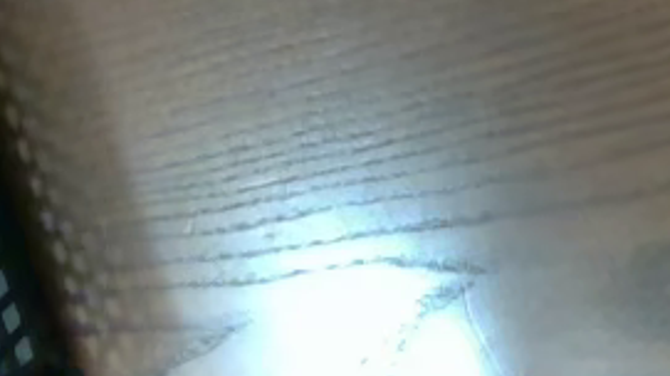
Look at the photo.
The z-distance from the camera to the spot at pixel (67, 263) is 0.288m.
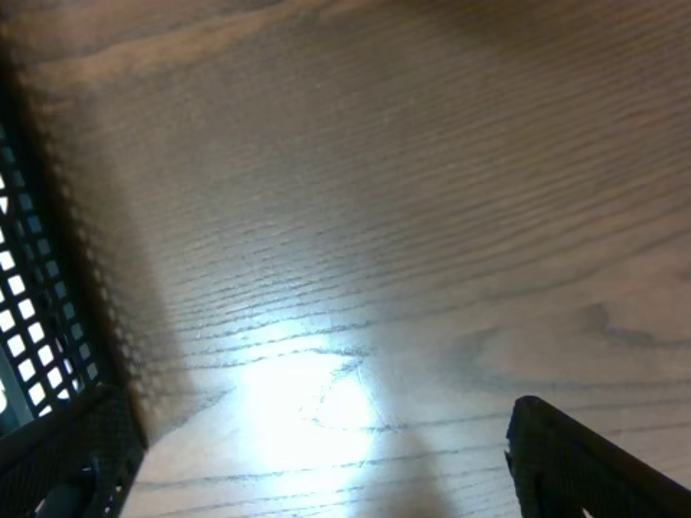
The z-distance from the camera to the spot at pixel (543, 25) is 0.227m.
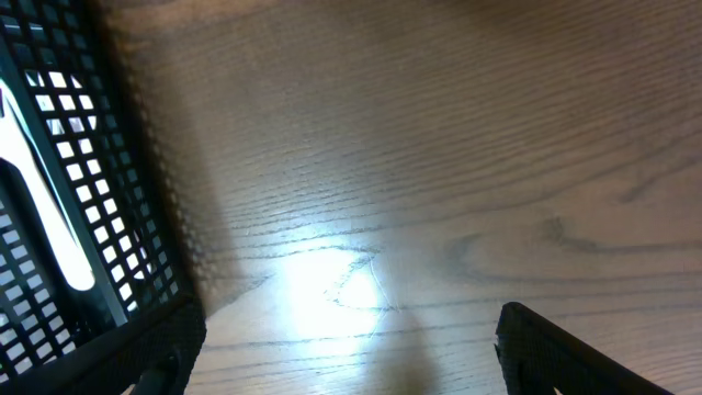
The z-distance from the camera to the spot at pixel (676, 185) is 0.238m.
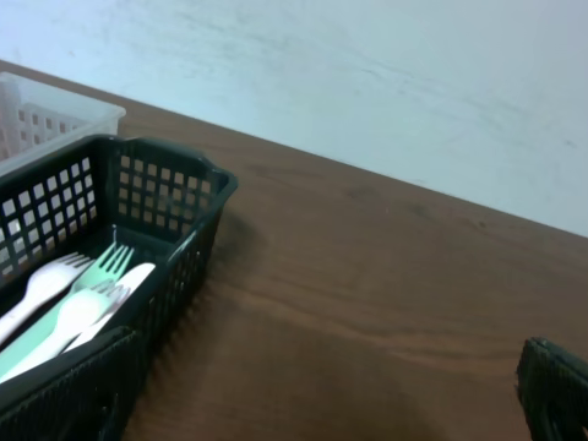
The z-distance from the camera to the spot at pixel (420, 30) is 0.481m.
